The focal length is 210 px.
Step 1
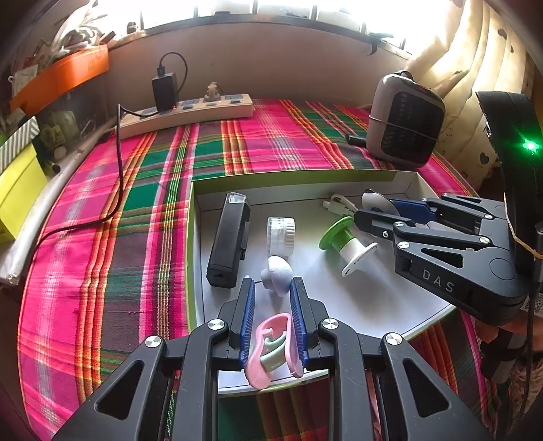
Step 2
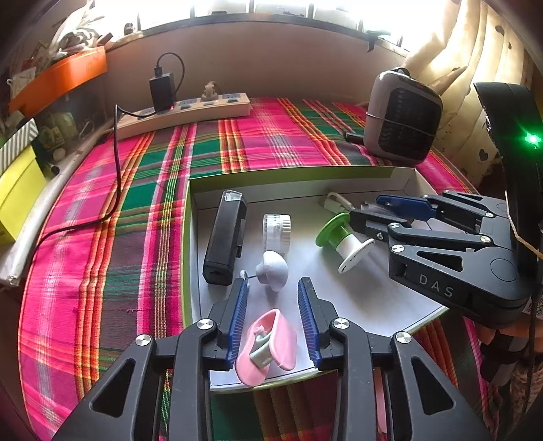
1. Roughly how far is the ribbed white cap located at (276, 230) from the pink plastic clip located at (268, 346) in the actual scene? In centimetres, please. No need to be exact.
7
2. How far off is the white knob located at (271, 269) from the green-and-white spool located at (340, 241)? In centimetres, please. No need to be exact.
5
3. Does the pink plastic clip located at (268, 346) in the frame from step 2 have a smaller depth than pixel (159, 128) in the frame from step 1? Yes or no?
Yes
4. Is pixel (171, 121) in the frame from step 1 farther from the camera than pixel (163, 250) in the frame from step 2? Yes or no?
Yes
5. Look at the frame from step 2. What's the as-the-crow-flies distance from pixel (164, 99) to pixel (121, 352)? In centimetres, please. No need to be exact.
37
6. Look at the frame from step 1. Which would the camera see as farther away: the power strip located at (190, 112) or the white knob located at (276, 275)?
power strip
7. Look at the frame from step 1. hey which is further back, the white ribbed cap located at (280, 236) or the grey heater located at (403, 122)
grey heater
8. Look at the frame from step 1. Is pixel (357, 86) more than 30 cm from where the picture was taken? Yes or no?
Yes
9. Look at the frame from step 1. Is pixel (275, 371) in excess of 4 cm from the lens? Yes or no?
Yes
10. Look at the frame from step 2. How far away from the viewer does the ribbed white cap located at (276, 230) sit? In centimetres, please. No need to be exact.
14
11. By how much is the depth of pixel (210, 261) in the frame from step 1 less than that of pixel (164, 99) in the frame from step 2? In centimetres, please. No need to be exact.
16
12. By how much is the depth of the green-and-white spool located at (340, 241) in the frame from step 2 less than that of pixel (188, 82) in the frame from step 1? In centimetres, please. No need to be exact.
24
